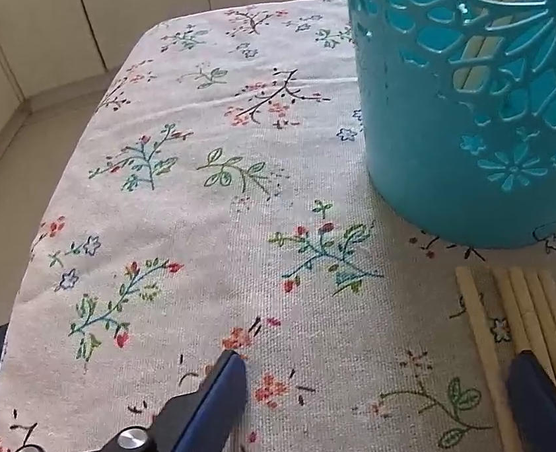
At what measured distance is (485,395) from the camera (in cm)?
10.2

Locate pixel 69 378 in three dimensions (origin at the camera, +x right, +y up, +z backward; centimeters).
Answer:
(-8.0, -5.3, -12.9)

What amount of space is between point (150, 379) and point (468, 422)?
0.334ft

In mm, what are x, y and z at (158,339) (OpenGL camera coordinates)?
(-43, -38, -134)

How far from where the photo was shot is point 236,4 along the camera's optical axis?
0.960m

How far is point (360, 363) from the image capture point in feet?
0.385

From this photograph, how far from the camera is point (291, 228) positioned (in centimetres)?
15.4

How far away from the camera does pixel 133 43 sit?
1.055m

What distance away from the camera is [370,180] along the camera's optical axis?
6.48 inches

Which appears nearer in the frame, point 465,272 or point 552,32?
point 552,32

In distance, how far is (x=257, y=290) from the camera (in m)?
0.139

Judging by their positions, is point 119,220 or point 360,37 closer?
point 360,37

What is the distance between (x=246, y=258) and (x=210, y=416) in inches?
2.67

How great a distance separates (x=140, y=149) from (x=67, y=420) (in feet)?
0.437

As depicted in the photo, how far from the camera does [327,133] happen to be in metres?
0.188

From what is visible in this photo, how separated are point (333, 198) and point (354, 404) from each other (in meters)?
0.082

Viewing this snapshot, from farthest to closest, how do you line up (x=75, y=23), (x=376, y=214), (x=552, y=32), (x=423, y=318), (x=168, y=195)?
1. (x=75, y=23)
2. (x=168, y=195)
3. (x=376, y=214)
4. (x=423, y=318)
5. (x=552, y=32)

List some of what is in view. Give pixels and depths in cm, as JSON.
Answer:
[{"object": "floral tablecloth", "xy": [259, 190], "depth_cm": 16.9}, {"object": "teal cut-out plastic holder", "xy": [517, 38], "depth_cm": 7.0}]
